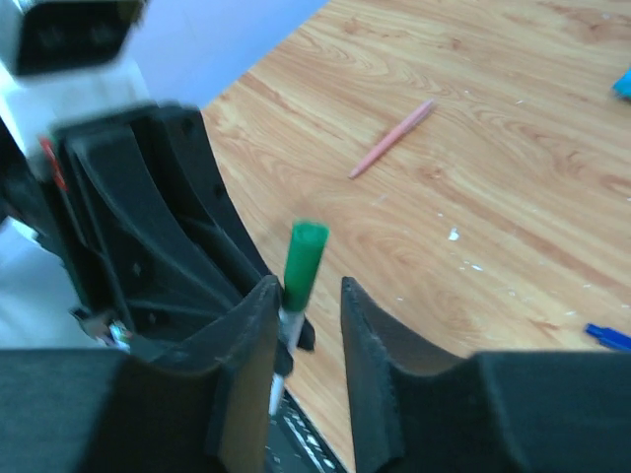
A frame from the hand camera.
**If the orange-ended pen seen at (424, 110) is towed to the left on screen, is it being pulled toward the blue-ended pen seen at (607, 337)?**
no

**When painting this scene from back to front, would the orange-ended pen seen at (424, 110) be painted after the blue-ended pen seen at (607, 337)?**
no

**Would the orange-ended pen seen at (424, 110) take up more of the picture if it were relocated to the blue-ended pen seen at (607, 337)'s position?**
yes

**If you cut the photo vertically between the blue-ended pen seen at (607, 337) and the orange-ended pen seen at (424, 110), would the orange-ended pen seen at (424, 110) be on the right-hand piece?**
no

